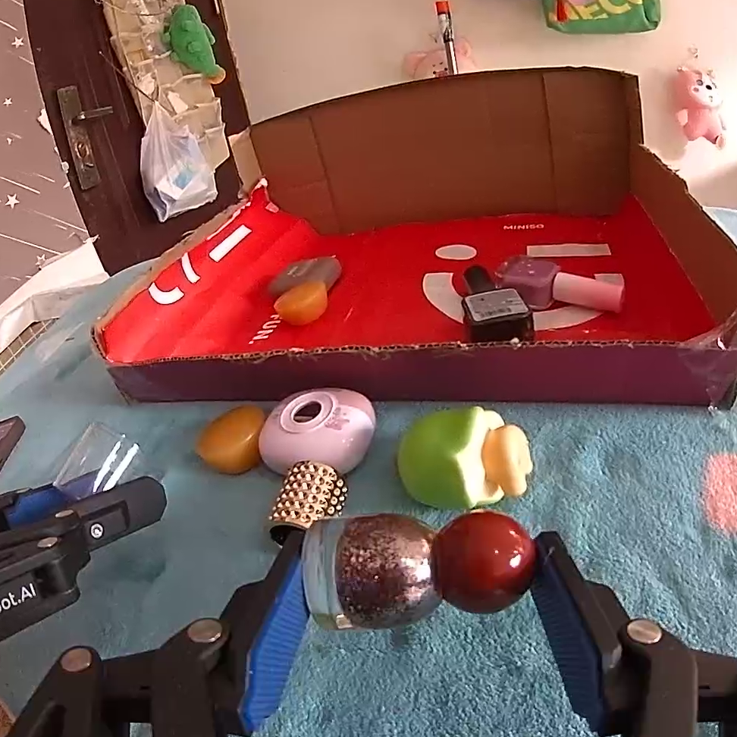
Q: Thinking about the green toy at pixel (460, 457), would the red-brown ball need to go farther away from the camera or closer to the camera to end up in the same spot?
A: farther
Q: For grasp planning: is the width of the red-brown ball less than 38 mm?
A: yes
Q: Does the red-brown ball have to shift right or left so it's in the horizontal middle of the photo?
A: left
